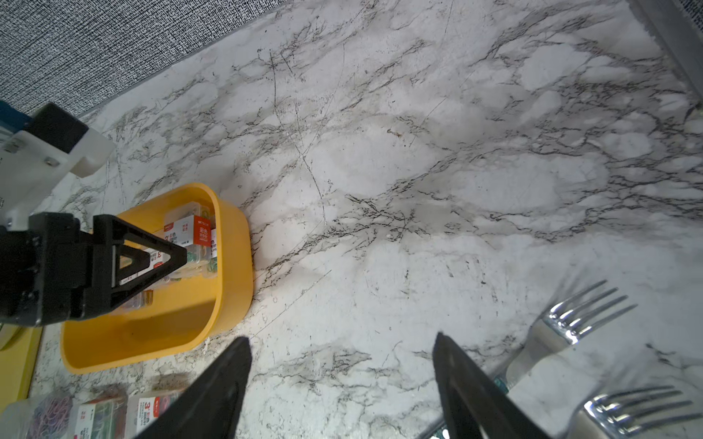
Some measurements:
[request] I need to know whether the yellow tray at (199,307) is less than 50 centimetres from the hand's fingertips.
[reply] yes
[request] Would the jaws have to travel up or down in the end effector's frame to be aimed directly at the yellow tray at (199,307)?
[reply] You'd move down.
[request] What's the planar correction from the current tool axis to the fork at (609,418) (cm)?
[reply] It's 18.8 centimetres right and 11.2 centimetres down.
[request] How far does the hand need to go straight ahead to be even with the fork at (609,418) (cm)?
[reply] 3.5 centimetres in the pointing direction.
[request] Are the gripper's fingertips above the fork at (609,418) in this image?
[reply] Yes.
